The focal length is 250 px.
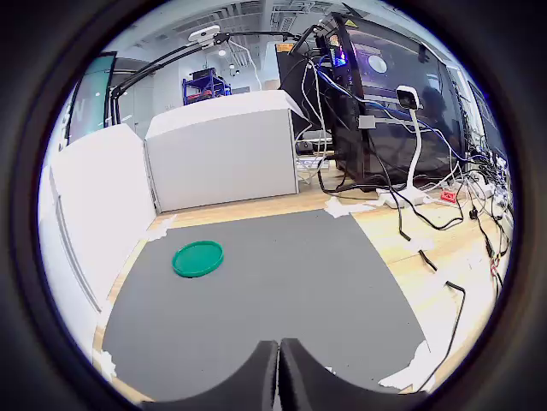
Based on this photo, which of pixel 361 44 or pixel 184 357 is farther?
pixel 361 44

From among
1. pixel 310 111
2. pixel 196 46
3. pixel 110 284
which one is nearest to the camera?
pixel 110 284

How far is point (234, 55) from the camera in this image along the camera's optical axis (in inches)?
175.33

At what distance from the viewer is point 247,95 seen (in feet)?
1.59

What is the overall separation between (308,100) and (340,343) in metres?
0.55

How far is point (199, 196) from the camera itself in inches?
21.13

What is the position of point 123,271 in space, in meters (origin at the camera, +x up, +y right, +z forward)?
(-0.106, -0.270, 0.322)

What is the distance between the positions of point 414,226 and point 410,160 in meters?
0.22

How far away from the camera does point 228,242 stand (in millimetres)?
385

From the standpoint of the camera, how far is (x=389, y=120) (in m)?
0.44

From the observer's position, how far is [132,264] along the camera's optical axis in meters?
0.34

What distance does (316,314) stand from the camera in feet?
0.75

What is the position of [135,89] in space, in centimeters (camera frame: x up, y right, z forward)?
(232.9, -266.1, 297.0)

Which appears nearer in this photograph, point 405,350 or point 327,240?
point 405,350

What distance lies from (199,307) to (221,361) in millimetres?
88

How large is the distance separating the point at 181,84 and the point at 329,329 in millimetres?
4695

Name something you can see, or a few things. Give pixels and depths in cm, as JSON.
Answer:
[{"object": "white walls", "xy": [214, 154], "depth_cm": 49.2}, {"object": "green lid", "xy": [198, 259], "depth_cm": 34.4}]

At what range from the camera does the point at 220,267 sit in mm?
325
